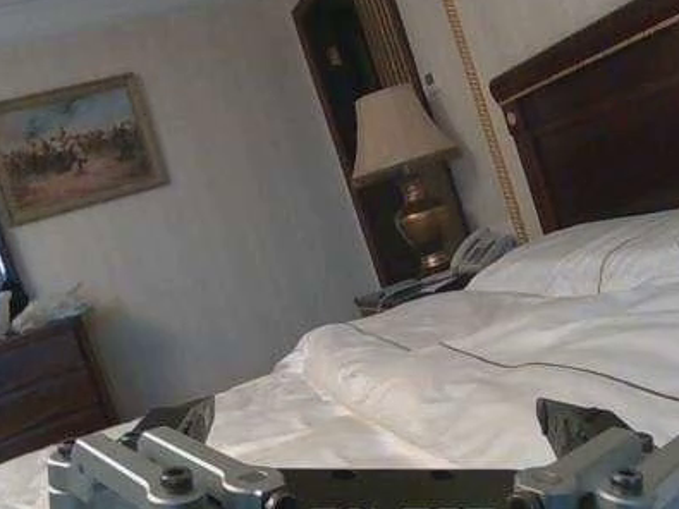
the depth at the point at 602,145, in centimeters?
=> 186 cm
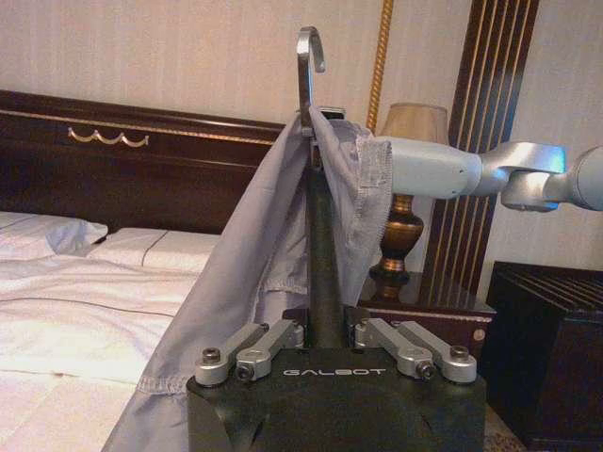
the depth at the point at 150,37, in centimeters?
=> 161 cm
